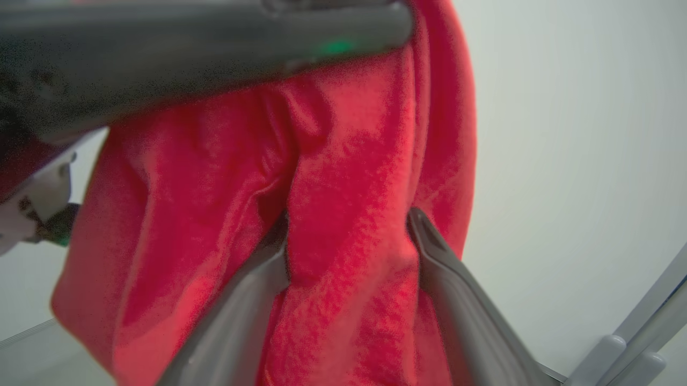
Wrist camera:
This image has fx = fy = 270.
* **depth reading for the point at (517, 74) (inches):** 18.1
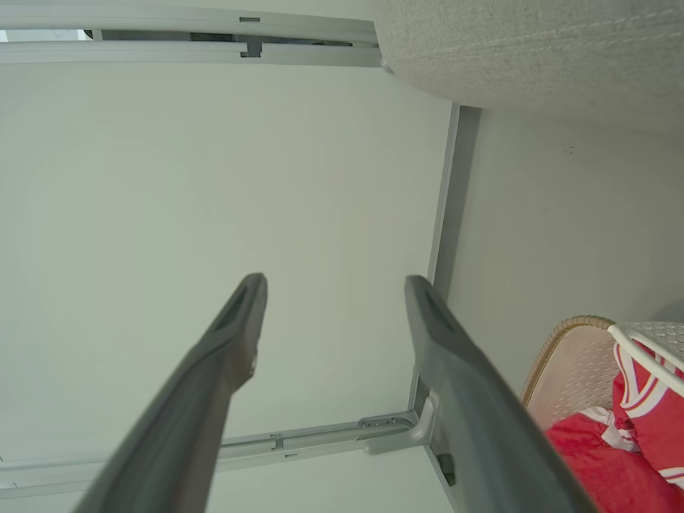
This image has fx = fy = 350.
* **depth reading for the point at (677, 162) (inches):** 15.5
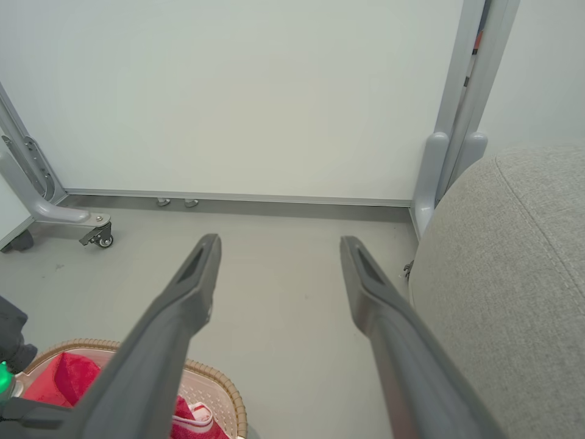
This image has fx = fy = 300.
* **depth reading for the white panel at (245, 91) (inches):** 21.9
